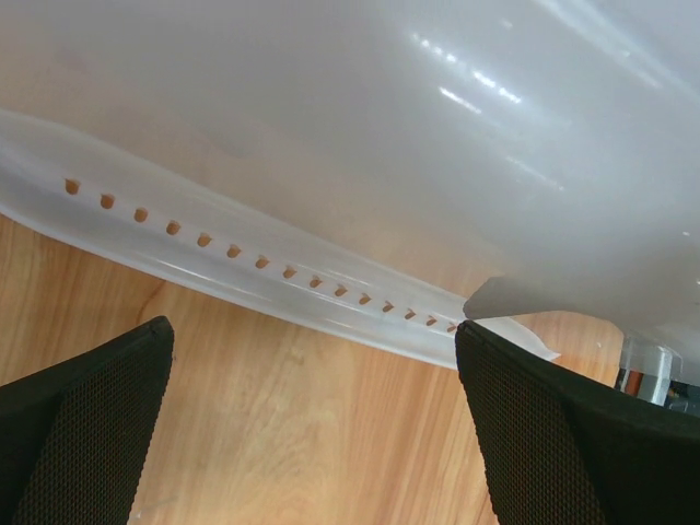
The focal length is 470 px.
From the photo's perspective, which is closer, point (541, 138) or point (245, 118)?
point (245, 118)

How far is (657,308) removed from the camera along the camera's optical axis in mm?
277

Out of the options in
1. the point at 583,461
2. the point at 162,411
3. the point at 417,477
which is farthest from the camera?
the point at 417,477

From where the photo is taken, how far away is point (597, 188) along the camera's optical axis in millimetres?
246

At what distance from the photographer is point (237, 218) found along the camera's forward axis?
17.7cm

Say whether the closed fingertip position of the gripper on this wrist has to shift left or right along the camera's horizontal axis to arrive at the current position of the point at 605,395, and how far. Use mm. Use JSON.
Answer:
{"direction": "right", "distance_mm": 60}

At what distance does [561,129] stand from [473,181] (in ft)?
0.180

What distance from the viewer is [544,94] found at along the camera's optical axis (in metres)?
0.224

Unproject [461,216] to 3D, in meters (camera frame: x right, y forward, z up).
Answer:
(0.049, 0.217, 0.021)

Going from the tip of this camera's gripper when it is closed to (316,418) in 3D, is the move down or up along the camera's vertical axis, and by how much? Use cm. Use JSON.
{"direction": "down", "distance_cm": 4.6}

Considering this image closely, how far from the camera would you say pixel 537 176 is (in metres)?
0.231

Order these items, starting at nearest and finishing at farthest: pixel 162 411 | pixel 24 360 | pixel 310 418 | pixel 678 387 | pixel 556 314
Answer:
pixel 24 360 < pixel 162 411 < pixel 310 418 < pixel 556 314 < pixel 678 387

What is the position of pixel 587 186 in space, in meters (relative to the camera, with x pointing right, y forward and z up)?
(0.118, 0.244, 0.038)

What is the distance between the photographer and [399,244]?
206mm

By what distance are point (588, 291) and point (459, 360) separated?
0.139 metres

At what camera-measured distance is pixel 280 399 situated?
7.57 inches

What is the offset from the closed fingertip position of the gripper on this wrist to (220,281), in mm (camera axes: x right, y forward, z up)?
(-37, 27, 13)

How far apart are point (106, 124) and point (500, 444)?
155mm

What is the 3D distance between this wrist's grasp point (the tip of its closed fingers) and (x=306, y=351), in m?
0.049

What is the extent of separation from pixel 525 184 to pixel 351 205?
8.9cm

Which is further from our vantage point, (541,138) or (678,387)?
(678,387)

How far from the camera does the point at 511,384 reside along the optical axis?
11.1 cm

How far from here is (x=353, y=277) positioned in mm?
199

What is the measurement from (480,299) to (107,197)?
16.5 centimetres

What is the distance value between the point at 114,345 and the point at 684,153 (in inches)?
11.52

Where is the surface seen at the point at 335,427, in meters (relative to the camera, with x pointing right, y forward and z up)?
(-0.007, 0.204, -0.071)
